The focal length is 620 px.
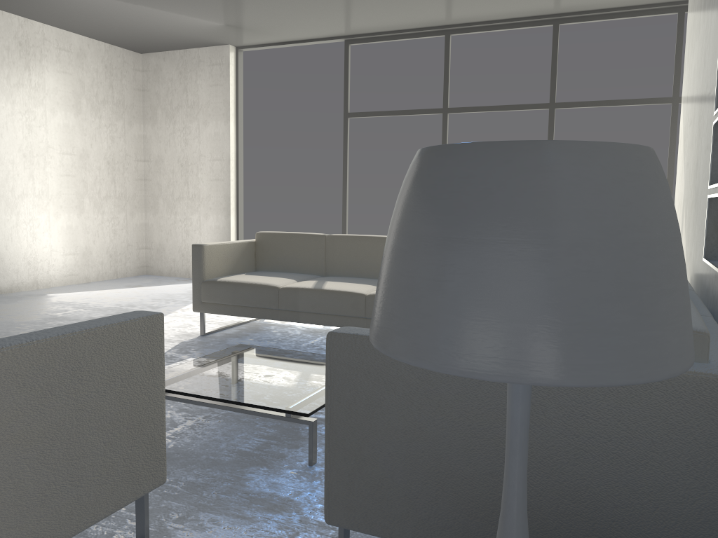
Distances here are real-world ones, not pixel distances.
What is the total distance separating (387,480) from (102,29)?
600 cm

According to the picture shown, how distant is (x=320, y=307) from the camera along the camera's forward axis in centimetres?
361

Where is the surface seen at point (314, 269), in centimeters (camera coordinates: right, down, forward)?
(-31, 0, 430)

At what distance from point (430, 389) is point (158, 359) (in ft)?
2.24

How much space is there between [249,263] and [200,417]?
2.04 metres

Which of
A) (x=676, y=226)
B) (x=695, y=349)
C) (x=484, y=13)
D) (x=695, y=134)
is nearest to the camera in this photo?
(x=676, y=226)

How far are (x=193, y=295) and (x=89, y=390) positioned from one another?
2.73m

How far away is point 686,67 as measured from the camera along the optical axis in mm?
3809

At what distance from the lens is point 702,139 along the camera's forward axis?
2.55 metres

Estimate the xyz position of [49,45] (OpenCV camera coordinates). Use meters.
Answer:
(-2.94, -2.12, 5.91)

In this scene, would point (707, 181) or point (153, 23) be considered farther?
point (153, 23)

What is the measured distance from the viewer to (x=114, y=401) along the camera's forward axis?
1.39 metres

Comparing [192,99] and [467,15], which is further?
[192,99]

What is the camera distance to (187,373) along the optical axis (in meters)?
2.45

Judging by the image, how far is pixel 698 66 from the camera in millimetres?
2992

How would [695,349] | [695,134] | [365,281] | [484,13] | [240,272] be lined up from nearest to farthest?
[695,349] → [695,134] → [365,281] → [240,272] → [484,13]

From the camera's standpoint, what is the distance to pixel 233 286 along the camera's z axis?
152 inches

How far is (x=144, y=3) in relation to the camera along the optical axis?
5178 millimetres

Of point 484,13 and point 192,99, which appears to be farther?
point 192,99

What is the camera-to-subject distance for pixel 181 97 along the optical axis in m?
6.81

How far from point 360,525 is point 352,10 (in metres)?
4.80

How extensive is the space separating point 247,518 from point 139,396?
506mm

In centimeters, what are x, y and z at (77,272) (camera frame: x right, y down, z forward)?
(-288, 3, 636)
